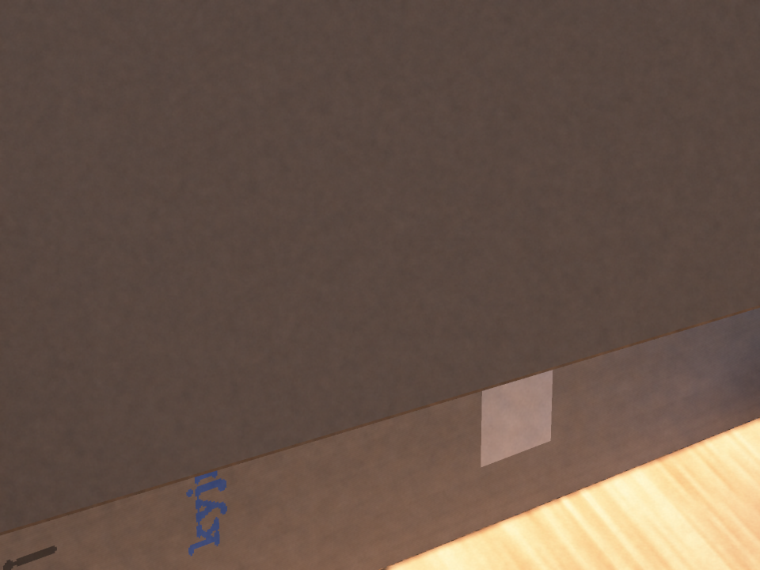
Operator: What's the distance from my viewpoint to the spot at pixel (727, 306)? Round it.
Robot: 0.32 m
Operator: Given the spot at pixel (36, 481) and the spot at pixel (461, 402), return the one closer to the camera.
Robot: The spot at pixel (36, 481)
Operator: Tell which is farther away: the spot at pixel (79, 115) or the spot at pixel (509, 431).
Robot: The spot at pixel (509, 431)
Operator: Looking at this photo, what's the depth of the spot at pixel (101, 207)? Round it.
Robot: 0.26 m
